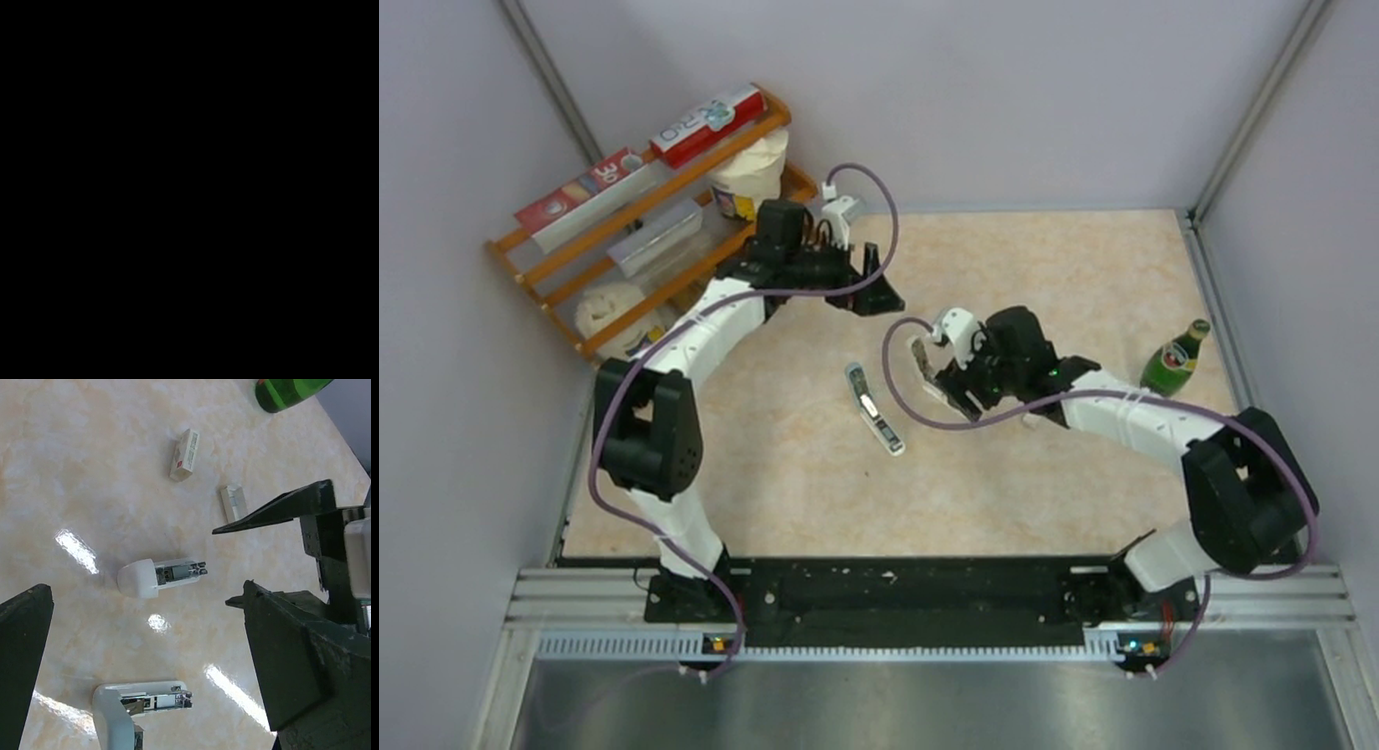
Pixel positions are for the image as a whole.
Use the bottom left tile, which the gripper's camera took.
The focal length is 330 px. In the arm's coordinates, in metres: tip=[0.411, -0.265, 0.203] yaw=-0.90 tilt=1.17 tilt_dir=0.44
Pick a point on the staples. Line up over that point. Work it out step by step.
Staples: pixel (185, 454)
Where the gripper would land: (55, 609)
Gap right in the image ≈ 0.129 m
Gap up in the image ≈ 0.179 m
Image right, in the arm's axes = (cos(yaw), sin(yaw)) = (cos(-0.90), sin(-0.90)) = (0.622, -0.783)
Image up, in the arm's axes = (-sin(yaw), cos(yaw)) = (0.783, 0.622)
Move = gap right × image right + gap up × image up = 0.129 × (0.622, -0.783) + 0.179 × (0.783, 0.622) = (0.220, 0.010) m
New position = tip + move = (0.411, -0.265) + (0.220, 0.010) = (0.631, -0.255) m
Distance to move = √(0.220² + 0.010²) = 0.220 m
Lined up before the move (within 0.02 m)? 0.220 ≥ 0.02, so no
